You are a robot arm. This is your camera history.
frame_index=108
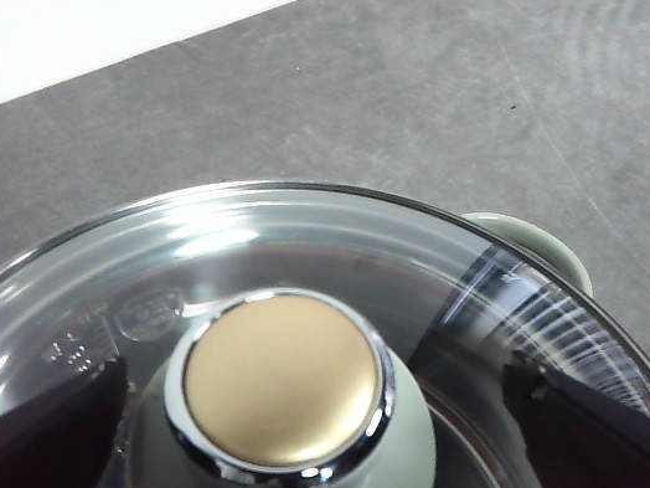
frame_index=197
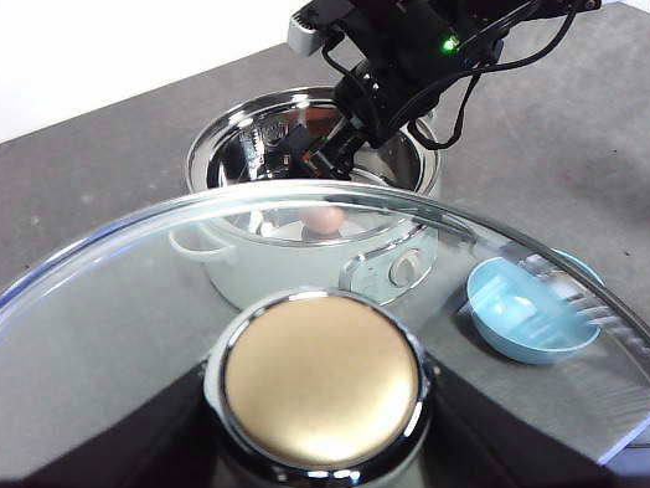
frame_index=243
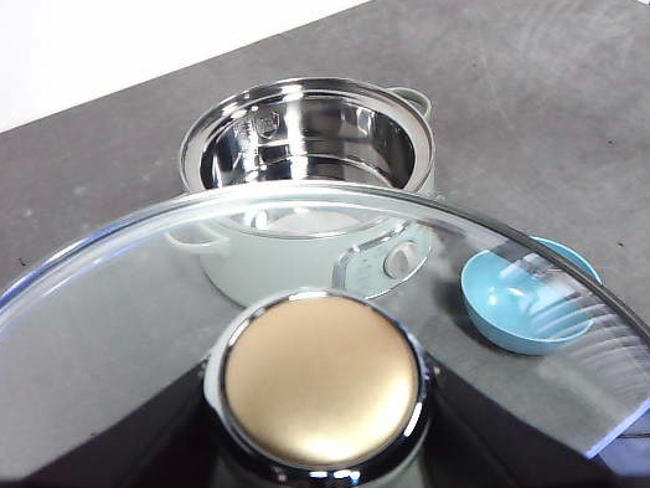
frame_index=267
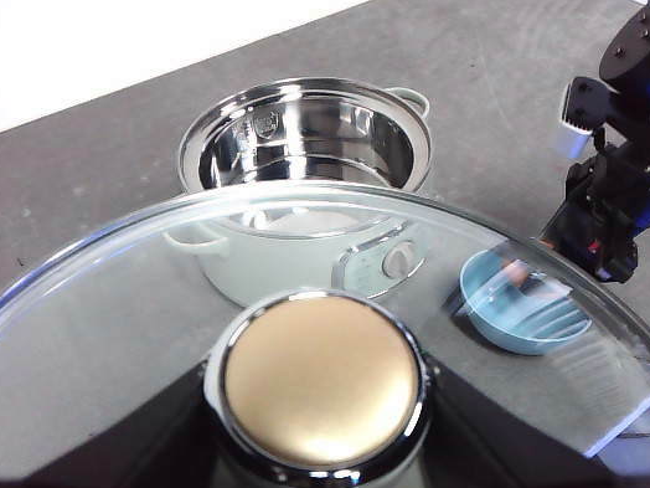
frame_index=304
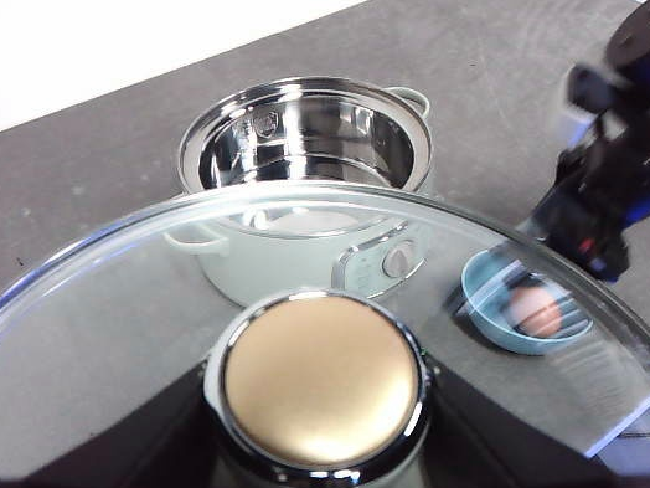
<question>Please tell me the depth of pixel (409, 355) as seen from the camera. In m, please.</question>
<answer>About 0.102 metres</answer>
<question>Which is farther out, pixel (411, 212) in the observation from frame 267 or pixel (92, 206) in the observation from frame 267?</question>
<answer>Pixel (92, 206) in the observation from frame 267</answer>
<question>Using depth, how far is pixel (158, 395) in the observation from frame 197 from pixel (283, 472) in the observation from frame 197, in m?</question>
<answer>About 0.033 metres</answer>
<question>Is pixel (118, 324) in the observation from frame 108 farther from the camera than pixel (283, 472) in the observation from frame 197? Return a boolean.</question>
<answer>True</answer>
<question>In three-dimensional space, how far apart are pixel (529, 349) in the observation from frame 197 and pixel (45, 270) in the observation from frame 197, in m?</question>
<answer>About 0.425 metres</answer>
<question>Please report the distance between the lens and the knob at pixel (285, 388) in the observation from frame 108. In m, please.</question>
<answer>About 0.108 metres</answer>
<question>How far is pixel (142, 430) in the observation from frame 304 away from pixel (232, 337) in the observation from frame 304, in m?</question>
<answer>About 0.022 metres</answer>
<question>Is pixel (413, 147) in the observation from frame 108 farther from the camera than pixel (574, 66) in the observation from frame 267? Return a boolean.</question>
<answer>False</answer>
